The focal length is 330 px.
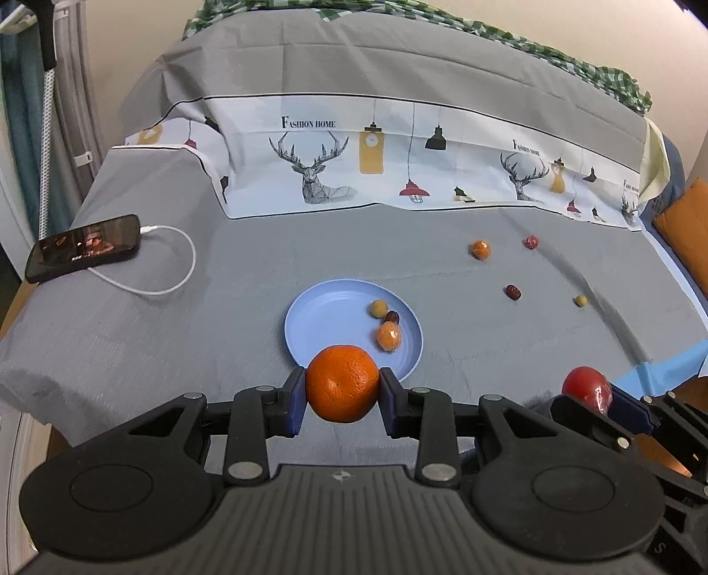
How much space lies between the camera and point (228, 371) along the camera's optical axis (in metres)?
0.389

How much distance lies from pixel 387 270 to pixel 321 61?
1.636 feet

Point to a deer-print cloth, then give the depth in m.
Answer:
(398, 168), 0.781 m

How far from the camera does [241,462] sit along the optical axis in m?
0.062

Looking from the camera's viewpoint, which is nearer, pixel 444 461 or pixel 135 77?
pixel 444 461

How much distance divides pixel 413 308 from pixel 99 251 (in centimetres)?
46.5

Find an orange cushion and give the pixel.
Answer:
(690, 221)

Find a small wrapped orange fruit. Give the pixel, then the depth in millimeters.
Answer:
[388, 337], 456 millimeters

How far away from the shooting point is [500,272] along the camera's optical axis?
2.048 ft

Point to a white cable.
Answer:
(194, 255)

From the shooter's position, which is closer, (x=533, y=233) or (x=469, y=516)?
(x=469, y=516)

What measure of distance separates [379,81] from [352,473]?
79.4 cm

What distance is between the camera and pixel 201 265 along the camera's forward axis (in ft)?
1.540

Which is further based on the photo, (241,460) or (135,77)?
(135,77)

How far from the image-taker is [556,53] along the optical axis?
664 mm

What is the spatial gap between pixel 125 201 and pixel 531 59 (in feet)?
3.377

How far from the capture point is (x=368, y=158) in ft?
2.479

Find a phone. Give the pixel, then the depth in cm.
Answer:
[84,248], 29.6 cm

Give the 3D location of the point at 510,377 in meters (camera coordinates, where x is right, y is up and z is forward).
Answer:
(0.258, -0.128, 0.455)

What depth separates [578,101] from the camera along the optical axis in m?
0.691

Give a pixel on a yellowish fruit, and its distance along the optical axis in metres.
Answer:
[379, 308], 0.500 metres

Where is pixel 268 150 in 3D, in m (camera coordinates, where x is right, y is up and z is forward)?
(-0.171, 0.327, 0.677)

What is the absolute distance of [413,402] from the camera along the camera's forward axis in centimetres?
10.2
